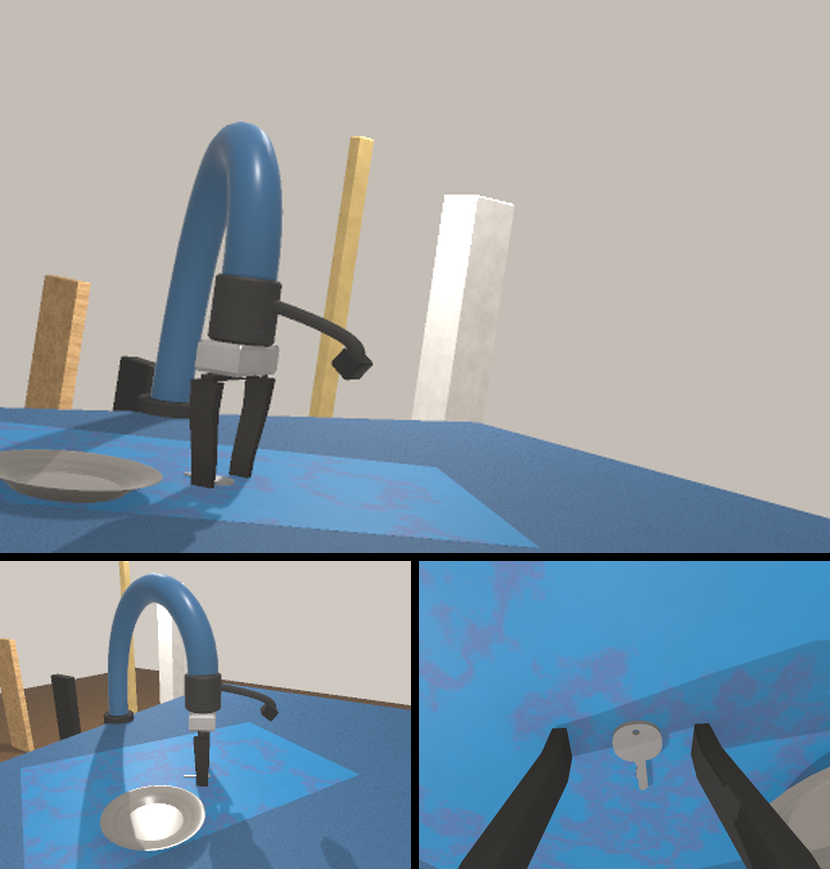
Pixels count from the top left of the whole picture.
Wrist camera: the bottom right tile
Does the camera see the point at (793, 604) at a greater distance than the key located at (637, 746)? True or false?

False

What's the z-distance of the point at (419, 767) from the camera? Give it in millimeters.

Roughly 186 millimeters

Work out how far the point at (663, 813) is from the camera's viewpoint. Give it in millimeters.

Roughly 214 millimeters

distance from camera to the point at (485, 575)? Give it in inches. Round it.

Roughly 5 inches

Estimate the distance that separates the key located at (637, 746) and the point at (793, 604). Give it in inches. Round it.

Roughly 4 inches

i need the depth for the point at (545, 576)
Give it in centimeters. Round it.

Roughly 12 centimeters

